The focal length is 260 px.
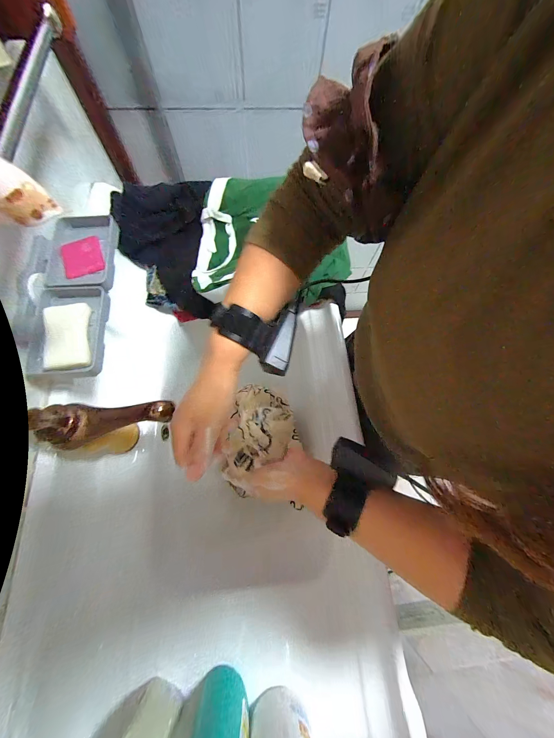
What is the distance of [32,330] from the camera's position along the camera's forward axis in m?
0.35

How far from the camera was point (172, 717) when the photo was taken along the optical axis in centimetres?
32.9

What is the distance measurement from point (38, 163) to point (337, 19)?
583mm

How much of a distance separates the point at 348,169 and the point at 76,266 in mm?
406

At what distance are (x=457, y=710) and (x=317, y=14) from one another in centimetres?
124.3

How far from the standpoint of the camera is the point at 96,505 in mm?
419

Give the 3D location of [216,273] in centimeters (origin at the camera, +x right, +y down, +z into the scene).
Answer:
(-13.0, -20.3, 56.3)

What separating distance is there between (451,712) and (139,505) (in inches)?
26.26

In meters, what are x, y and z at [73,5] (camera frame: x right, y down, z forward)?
(-0.322, -0.575, 0.418)

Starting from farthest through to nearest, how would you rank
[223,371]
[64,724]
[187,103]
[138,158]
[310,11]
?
[138,158] → [187,103] → [310,11] → [64,724] → [223,371]

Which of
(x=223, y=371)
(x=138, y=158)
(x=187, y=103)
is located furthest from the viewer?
(x=138, y=158)

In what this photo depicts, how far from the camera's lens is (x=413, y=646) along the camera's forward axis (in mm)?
630

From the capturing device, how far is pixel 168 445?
0.50 m

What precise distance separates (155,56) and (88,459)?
72.8 centimetres

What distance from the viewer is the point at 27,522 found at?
365 mm

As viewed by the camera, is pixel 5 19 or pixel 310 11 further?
pixel 310 11

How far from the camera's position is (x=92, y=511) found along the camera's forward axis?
0.41m

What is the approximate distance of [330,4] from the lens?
1.440 ft

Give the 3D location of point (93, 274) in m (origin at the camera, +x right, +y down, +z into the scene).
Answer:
(-0.280, -0.143, 0.403)

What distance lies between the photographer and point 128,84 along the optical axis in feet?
1.69

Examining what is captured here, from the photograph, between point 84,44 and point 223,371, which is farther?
point 84,44

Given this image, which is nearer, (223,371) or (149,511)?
(223,371)

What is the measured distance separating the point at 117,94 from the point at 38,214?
0.57 metres
